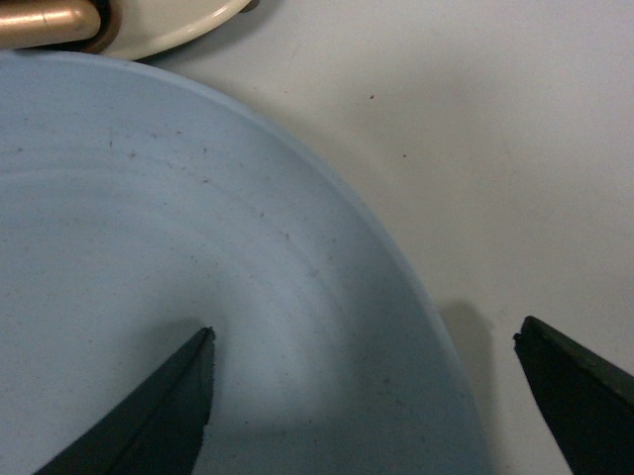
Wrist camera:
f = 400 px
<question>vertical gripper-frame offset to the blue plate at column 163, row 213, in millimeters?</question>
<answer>21 mm up.</answer>
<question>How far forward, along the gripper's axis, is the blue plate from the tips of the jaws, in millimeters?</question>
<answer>Around 25 mm.</answer>
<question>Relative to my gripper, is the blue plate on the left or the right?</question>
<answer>Left.</answer>
